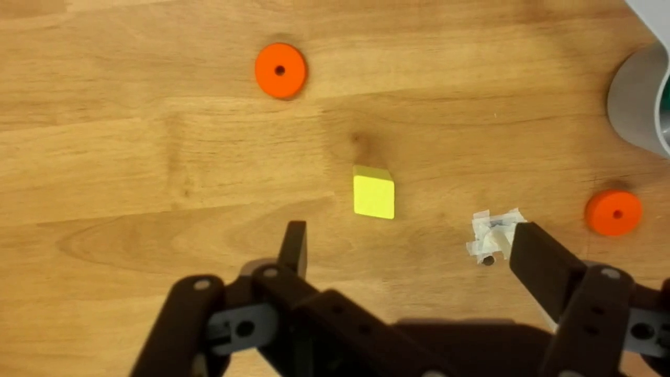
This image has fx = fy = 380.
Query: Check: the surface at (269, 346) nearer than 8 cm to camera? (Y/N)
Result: N
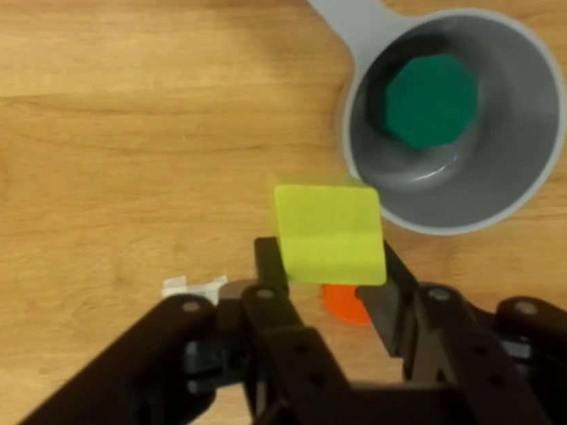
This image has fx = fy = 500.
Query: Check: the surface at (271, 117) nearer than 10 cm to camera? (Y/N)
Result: N
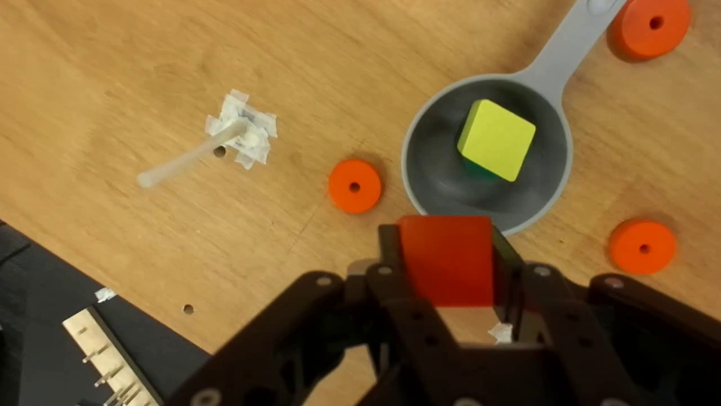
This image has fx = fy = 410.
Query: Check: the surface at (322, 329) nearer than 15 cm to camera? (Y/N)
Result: Y
